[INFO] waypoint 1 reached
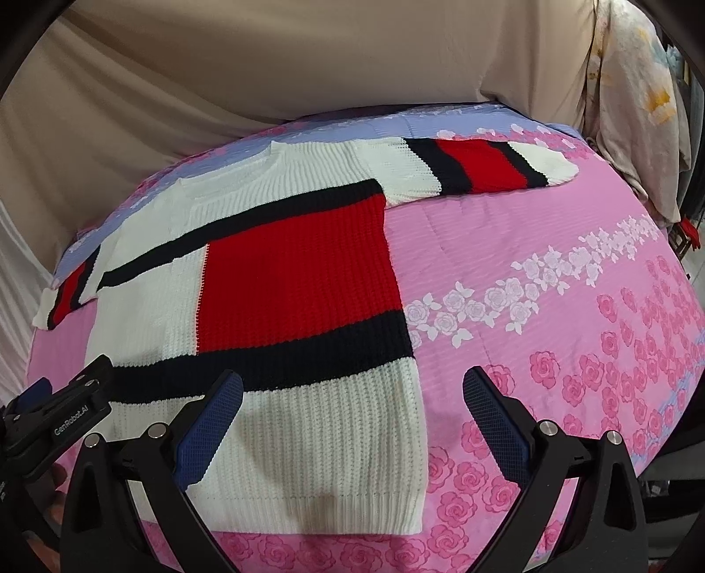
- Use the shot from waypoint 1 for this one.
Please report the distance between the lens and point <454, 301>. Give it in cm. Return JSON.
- {"value_cm": 26}
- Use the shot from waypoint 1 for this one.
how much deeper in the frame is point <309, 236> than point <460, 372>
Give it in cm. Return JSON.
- {"value_cm": 10}
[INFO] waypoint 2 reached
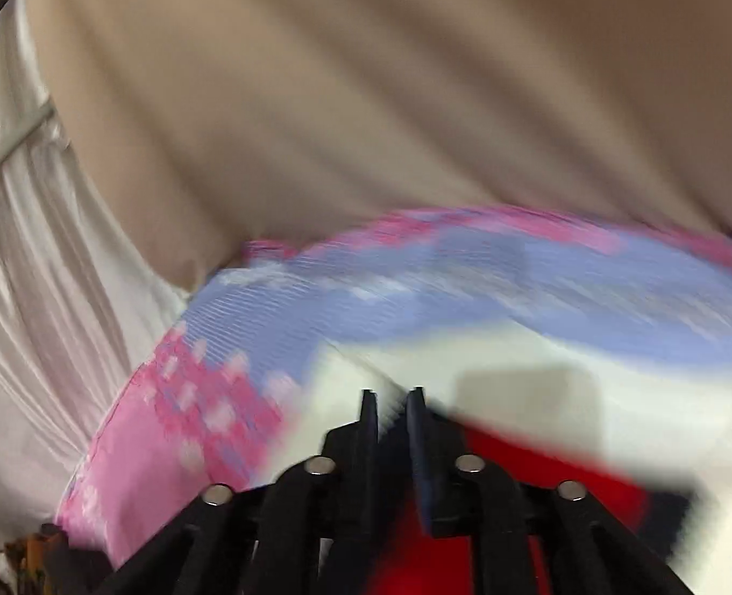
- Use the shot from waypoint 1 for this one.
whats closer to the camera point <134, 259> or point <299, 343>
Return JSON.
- {"value": "point <299, 343>"}
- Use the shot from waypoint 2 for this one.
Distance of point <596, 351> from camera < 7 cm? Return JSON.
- {"value": false}
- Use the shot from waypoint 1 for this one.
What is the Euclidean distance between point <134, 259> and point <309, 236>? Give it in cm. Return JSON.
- {"value_cm": 31}
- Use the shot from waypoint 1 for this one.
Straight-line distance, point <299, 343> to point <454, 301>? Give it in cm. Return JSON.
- {"value_cm": 15}
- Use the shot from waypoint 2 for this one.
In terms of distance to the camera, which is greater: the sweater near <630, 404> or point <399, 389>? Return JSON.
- {"value": "point <399, 389>"}
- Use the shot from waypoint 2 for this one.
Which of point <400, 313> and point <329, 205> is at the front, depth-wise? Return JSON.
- {"value": "point <400, 313>"}
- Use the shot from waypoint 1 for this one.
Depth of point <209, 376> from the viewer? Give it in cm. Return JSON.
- {"value_cm": 23}
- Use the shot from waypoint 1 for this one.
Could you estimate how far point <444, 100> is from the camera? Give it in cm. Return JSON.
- {"value_cm": 47}
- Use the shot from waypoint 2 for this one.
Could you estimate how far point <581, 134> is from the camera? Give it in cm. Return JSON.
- {"value_cm": 20}
